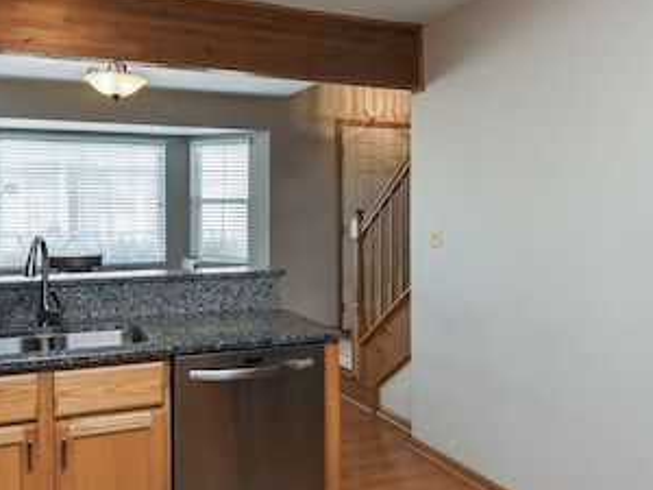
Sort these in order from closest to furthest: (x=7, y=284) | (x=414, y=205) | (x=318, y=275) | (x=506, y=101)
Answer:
(x=7, y=284) → (x=506, y=101) → (x=414, y=205) → (x=318, y=275)

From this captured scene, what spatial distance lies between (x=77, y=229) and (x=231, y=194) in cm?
156

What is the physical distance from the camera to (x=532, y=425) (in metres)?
2.96

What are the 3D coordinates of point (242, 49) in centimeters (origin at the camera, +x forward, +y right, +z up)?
(296, -44, 100)

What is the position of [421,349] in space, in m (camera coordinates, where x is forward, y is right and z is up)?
(3.67, 0.53, -0.60)

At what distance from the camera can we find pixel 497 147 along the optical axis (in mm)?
3081

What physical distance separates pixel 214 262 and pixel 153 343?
3.73m

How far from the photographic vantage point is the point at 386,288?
4.39m

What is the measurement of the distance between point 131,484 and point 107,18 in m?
2.00

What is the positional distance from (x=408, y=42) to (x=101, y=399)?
254cm

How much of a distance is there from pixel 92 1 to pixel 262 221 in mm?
3306

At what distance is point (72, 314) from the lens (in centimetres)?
259

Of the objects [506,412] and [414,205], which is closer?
[506,412]

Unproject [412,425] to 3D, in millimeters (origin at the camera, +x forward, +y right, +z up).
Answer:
(3764, 484, -1071)

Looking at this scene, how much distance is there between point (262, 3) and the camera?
2.97m

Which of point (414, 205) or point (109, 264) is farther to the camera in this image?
point (109, 264)

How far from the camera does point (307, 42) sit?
3.13 meters

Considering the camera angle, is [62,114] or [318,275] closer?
[62,114]

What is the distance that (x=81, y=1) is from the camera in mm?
2559

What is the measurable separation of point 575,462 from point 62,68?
165 inches

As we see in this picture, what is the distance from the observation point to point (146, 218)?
5.96 meters

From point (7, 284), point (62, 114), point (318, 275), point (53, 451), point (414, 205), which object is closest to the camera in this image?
point (53, 451)

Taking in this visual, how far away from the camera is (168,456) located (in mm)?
2254
